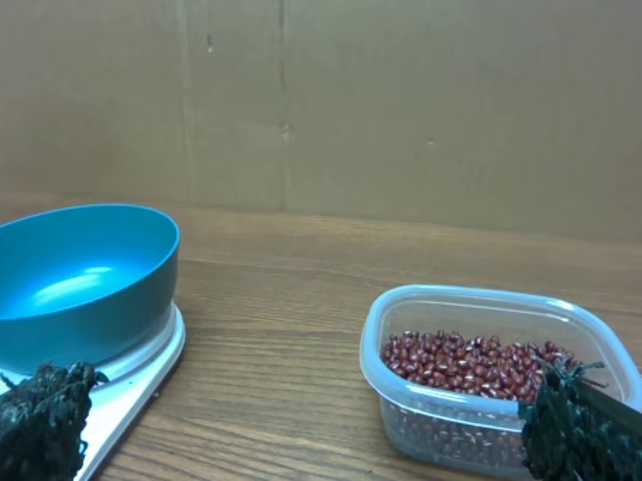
which way from the gripper is the bowl seen at (51,291) in the image, left or right?
[A] right
[B] left
Answer: B
So if the arm pushes the gripper 0.34 m forward, do the fingertips end up past the bowl seen at (51,291) or not?
[A] Yes
[B] No
Answer: A
